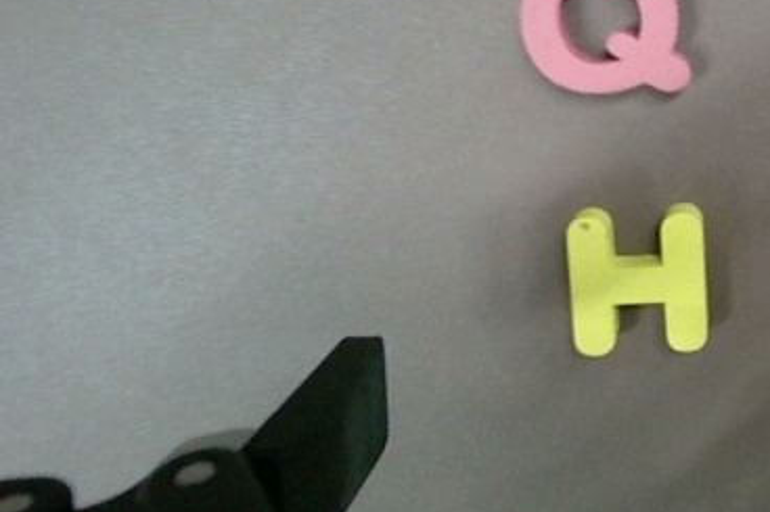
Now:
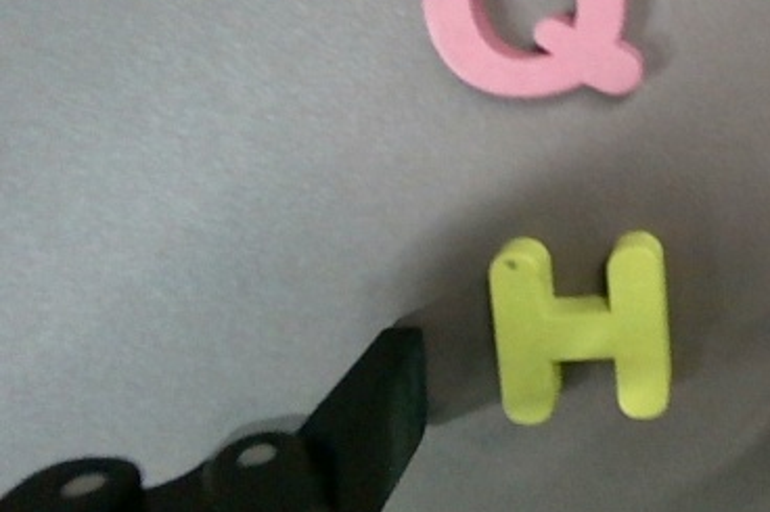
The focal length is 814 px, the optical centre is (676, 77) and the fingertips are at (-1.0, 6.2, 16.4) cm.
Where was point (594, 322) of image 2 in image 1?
[648, 274]
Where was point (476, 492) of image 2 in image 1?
[548, 413]
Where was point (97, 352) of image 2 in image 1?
[242, 300]
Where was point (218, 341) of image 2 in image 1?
[340, 290]
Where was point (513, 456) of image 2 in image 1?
[580, 382]
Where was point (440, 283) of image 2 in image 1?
[524, 242]
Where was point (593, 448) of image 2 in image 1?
[646, 375]
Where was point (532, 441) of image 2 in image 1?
[596, 370]
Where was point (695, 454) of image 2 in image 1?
[731, 382]
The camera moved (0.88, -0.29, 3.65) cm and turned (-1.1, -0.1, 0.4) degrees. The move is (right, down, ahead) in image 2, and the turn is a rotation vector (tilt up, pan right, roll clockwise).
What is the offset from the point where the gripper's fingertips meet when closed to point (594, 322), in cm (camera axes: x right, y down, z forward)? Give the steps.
Same point in image 1: (648, 274)
Lens distortion: small
With the camera's turn undone = (648, 274) rotated by (1.1, 0.1, -0.4) degrees = (651, 258)
Parallax in y = 258 - 322 = -64 px
Pixels from centre = 258 - 77 = 181 px
Depth = (focal length × move down - pixels from centre × move ahead) / parallax = (814 × (-0.29) - 181 × 3.65) / (-64) = (-236.06 - 660.65) / (-64) = -896.71 / (-64) = 14.0 cm
Right of the camera = (x - centre x) × depth / focal length = (594 - 676) × 14.0 / 814 = -1.4 cm
Down from the camera = (y - centre y) × depth / focal length = (322 - 77) × 14.0 / 814 = 4.2 cm
From the fingertips = (right, down, depth) - fingertips = (-1.4, 4.2, 14.0) - (-1.0, 6.2, 16.4) = (-0.4, -2.0, -2.4) cm
Between the fingers? no
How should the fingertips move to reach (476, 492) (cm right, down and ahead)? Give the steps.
Same point in image 1: (548, 413)
Lens distortion: small
With the camera's turn undone = (548, 413) rotated by (1.1, 0.1, -0.4) degrees = (553, 396)
Parallax in y = 396 - 492 = -96 px
Pixels from centre = 396 - 77 = 319 px
Depth = (focal length × move down - pixels from centre × move ahead) / parallax = (814 × (-0.29) - 319 × 3.65) / (-96) = (-236.06 - 1164.35) / (-96) = -1400.41 / (-96) = 14.6 cm
Right of the camera = (x - centre x) × depth / focal length = (476 - 676) × 14.6 / 814 = -3.6 cm
Down from the camera = (y - centre y) × depth / focal length = (492 - 77) × 14.6 / 814 = 7.4 cm
From the fingertips = (right, down, depth) - fingertips = (-3.6, 7.4, 14.6) - (-1.0, 6.2, 16.4) = (-2.6, 1.2, -1.8) cm
Between the fingers? maybe
